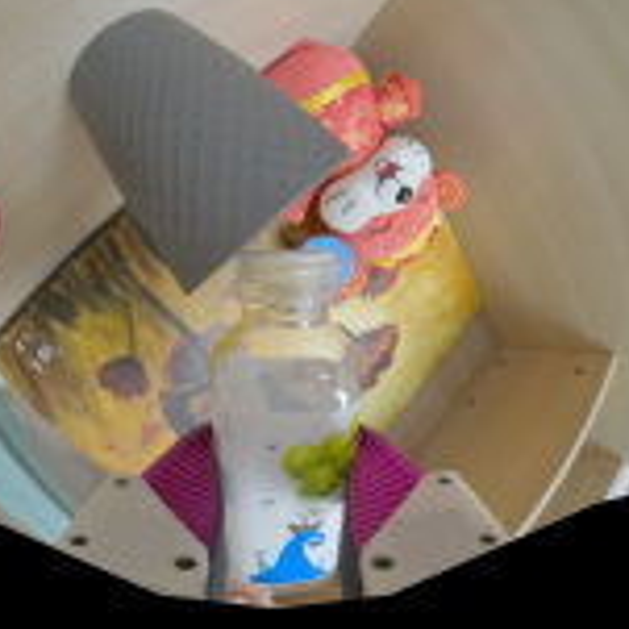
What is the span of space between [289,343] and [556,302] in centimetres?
43.1

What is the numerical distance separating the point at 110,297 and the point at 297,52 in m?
0.261

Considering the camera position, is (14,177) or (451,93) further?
(451,93)

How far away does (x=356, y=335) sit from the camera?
41.1 centimetres

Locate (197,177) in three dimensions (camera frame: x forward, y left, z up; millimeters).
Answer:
(99, 34, 41)

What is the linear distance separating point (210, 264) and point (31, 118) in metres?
0.107

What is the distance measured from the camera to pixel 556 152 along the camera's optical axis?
0.853 ft

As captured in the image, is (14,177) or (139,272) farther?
(139,272)

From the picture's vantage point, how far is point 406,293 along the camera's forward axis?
0.441 m

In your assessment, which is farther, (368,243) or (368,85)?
(368,243)

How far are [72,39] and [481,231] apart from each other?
46.0 cm

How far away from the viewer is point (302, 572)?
121 mm

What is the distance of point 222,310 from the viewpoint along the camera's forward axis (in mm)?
330

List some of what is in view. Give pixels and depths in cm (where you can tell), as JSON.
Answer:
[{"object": "picture book", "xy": [93, 347], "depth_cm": 27.9}, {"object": "clear water bottle", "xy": [297, 439]}, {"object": "cartoon toy", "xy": [381, 181], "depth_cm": 26.9}, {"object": "grey cup", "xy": [197, 139], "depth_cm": 9.7}]

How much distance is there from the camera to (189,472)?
0.352ft

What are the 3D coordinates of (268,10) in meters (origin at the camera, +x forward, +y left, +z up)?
(0.161, 0.022, 0.182)

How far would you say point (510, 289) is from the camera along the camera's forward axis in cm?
45.6

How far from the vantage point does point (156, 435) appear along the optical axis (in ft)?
1.044
